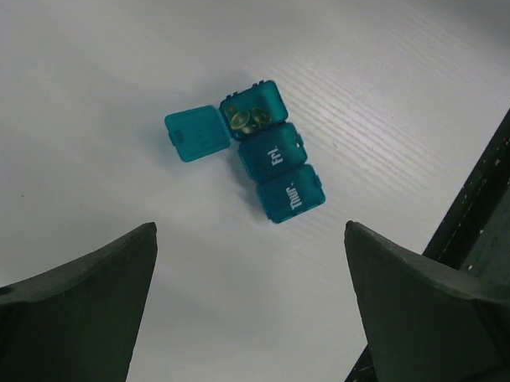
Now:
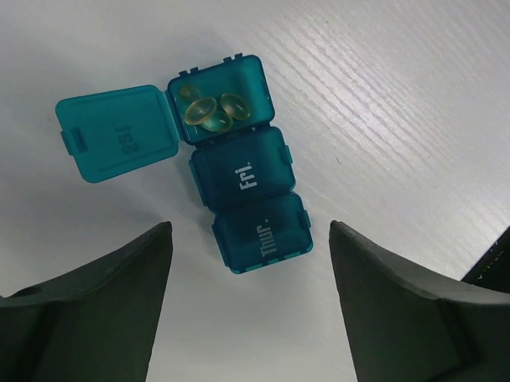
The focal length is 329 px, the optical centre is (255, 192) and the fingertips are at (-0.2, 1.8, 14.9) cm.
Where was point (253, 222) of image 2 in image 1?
[283, 186]
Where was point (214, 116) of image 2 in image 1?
[248, 122]
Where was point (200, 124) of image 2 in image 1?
[240, 128]
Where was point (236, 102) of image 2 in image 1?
[262, 112]
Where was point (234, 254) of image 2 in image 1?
[273, 209]
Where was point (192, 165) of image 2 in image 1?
[239, 152]
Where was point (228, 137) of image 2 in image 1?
[260, 132]
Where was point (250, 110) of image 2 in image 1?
[271, 116]
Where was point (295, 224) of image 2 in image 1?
[311, 185]
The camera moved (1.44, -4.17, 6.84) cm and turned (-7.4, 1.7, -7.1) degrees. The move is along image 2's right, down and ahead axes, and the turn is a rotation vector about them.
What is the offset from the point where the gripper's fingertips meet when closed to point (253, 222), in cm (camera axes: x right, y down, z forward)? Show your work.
In image 1: (283, 186)
Lens distortion: small
Without the rotation = (283, 186) rotated by (7.4, -1.7, 7.1) degrees = (277, 146)
Disparity in y = 146 − 222 = -76 px
Pixels from centre = 146 − 192 = -46 px
Depth = (focal length × move down − pixels from centre × move ahead) ÷ disparity = (329 × (-4.17) − (-46) × 6.84) ÷ (-76) = (-1371.93 − (-314.64)) ÷ (-76) = -1057.29 ÷ (-76) = 13.9 cm
Right of the camera = (x − centre x) × depth ÷ focal length = (253 − 255) × 13.9 ÷ 329 = -0.1 cm
Down from the camera = (y − centre y) × depth ÷ focal length = (222 − 192) × 13.9 ÷ 329 = 1.3 cm
From the fingertips = (right, down, depth) − fingertips = (-0.1, 1.3, 13.9) − (-0.2, 1.8, 14.9) = (0.1, -0.5, -1.0) cm
Would the fingertips close on that exact spot? maybe
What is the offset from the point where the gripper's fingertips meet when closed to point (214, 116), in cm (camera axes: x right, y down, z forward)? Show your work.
In image 1: (248, 122)
Lens distortion: small
Without the rotation = (248, 122) rotated by (7.4, -1.7, 7.1) degrees = (250, 75)
Disparity in y = 75 − 116 = -41 px
Pixels from centre = 75 − 192 = -117 px
Depth = (focal length × move down − pixels from centre × move ahead) ÷ disparity = (329 × (-4.17) − (-117) × 6.84) ÷ (-41) = (-1371.93 − (-800.28)) ÷ (-41) = -571.65 ÷ (-41) = 13.9 cm
Right of the camera = (x − centre x) × depth ÷ focal length = (214 − 255) × 13.9 ÷ 329 = -1.7 cm
Down from the camera = (y − centre y) × depth ÷ focal length = (116 − 192) × 13.9 ÷ 329 = -3.2 cm
From the fingertips = (right, down, depth) − fingertips = (-1.7, -3.2, 13.9) − (-0.2, 1.8, 14.9) = (-1.5, -5.0, -1.0) cm
Would the fingertips close on that exact spot? no
